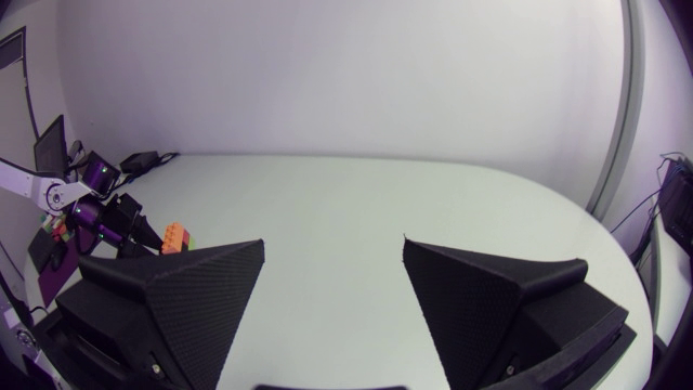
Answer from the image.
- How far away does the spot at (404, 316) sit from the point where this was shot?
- Approx. 31.0 centimeters
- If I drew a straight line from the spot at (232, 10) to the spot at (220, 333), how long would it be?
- Approx. 81.8 centimeters
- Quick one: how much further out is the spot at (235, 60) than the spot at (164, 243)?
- Approx. 32.8 centimeters
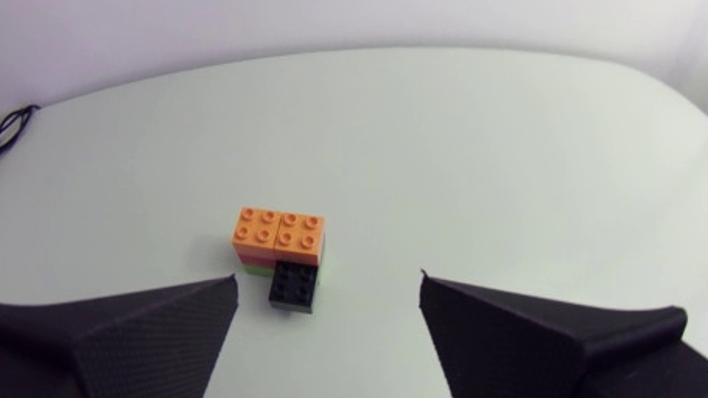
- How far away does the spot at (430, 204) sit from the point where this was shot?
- Approx. 33.7 centimeters
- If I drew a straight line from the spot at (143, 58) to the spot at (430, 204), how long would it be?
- Approx. 44.2 centimeters
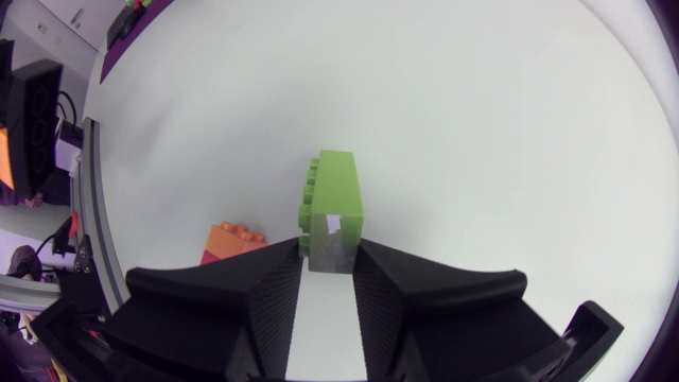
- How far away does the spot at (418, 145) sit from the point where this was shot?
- Approx. 16.5 centimeters
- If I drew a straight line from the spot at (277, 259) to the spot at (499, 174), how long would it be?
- Approx. 15.9 centimeters
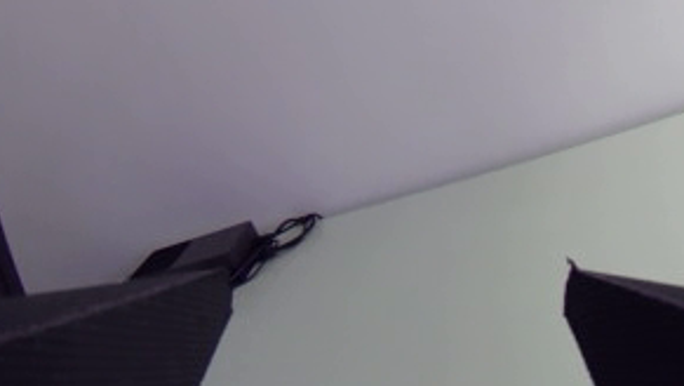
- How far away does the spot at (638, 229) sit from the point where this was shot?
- Approx. 52.0 centimeters
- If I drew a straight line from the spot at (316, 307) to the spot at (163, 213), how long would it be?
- Approx. 49.6 centimeters
